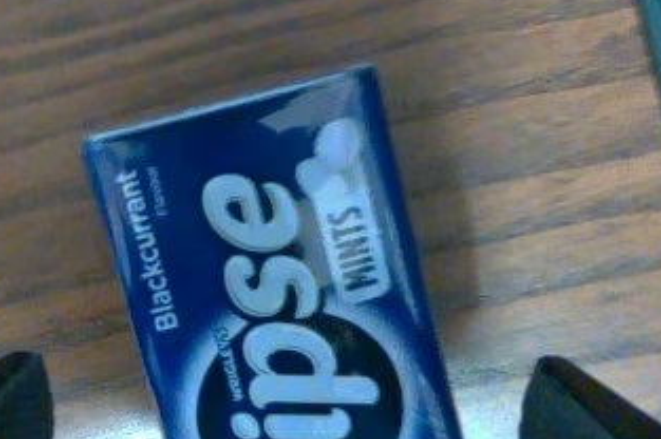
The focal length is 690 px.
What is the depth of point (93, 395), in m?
0.11
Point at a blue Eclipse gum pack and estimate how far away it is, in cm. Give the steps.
Position in the image: (250, 197)
Edges: (143, 361), (423, 295)
Size in pixels = sqrt((423 - 143)**2 + (361 - 295)**2) = 288 px
True size ~ 3.6 cm
Depth = focal length * true size / size in pixels = 690 * 3.6 / 288 = 8.6 cm
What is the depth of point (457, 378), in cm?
11.2
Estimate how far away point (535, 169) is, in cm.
11.1
